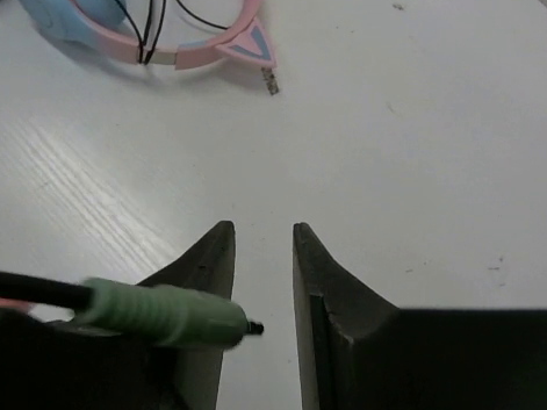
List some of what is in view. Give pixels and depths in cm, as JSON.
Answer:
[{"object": "table", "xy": [420, 131], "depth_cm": 42.0}, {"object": "green plug", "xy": [165, 315], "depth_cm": 7.5}]

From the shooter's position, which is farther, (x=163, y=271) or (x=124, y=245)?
(x=124, y=245)

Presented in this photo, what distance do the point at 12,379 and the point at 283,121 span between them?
373mm

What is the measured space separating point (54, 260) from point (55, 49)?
178 millimetres

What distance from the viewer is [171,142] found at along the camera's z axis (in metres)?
0.374

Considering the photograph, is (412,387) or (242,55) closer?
(412,387)

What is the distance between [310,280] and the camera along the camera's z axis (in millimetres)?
96

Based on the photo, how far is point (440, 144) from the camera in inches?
16.56

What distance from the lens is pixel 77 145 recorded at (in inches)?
14.16

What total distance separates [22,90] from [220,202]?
0.184 meters

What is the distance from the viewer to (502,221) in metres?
0.411

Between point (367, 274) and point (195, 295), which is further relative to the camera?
point (367, 274)

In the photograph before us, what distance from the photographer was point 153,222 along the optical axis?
0.356 metres

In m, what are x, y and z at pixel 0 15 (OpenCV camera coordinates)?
(-0.231, -0.160, 0.375)

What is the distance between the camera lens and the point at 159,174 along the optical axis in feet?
1.200

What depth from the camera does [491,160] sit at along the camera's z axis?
16.77 inches

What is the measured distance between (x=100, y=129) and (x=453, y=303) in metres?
0.324

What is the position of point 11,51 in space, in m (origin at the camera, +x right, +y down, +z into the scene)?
(-0.217, -0.127, 0.369)
